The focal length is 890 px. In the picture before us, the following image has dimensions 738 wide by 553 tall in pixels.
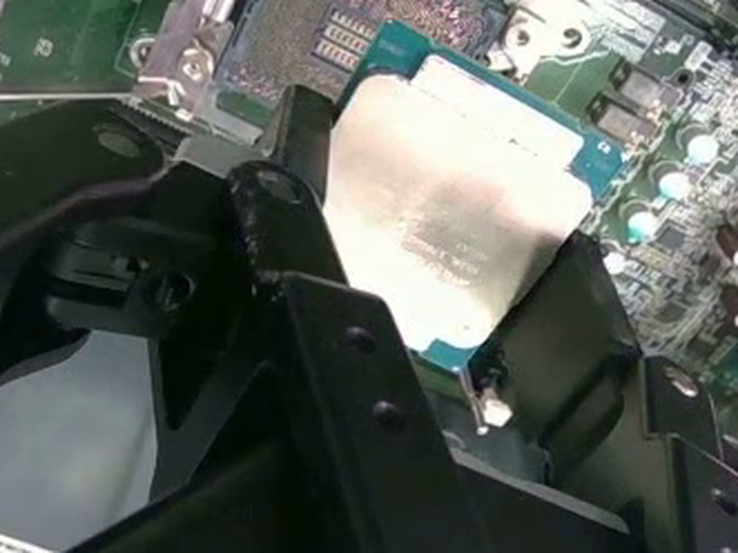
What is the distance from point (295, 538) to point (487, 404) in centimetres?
20.4

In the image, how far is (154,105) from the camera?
0.784ft

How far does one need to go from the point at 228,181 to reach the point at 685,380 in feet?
0.222

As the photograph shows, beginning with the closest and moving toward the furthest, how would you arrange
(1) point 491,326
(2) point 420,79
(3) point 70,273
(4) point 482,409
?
1. (3) point 70,273
2. (2) point 420,79
3. (1) point 491,326
4. (4) point 482,409

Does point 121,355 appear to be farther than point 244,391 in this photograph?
Yes

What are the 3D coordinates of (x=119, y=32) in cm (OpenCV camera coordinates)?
(-6.5, -6.4, 22.8)

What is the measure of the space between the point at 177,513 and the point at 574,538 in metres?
0.041

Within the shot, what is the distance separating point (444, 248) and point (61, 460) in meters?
0.112

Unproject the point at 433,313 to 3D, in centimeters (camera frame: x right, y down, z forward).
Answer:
(1.1, 0.6, 15.4)

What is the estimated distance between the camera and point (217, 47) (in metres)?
0.225

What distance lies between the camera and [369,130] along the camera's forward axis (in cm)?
13.5

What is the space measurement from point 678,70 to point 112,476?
0.573 ft

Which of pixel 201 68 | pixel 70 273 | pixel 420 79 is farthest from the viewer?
pixel 201 68

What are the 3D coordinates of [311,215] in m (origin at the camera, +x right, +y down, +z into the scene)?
(-0.007, -0.008, 0.109)

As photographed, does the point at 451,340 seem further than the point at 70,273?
Yes

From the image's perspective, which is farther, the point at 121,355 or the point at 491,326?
the point at 121,355

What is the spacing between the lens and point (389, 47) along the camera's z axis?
0.131m

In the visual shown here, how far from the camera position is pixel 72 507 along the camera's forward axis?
197mm

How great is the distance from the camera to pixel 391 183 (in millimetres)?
140

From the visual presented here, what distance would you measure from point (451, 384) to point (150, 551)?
0.728ft

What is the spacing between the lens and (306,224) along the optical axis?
106 millimetres

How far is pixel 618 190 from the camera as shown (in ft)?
0.815

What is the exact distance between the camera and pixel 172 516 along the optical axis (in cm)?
7.0
